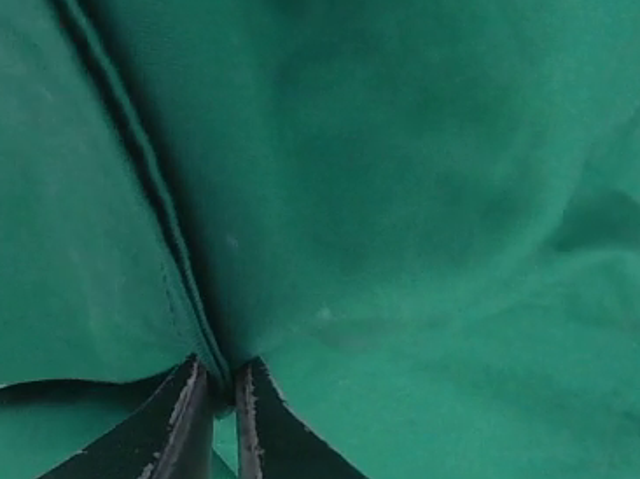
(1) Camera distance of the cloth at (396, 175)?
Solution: 0.226 meters
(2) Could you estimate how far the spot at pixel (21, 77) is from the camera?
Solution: 0.171 meters
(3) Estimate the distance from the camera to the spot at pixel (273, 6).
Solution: 0.183 meters
